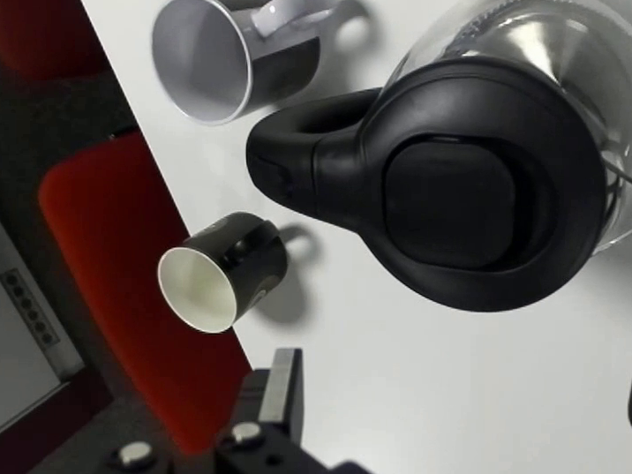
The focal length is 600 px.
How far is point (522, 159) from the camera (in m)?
0.232
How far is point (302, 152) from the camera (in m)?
0.281
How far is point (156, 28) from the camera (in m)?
0.426
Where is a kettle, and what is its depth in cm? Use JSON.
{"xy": [485, 165], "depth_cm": 23.2}
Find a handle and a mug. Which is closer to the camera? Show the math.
Handle: at (304, 156), depth ≈ 27.9 cm
Mug: at (269, 13), depth ≈ 39.4 cm
Depths: 27.9 < 39.4
Closer to the camera: handle
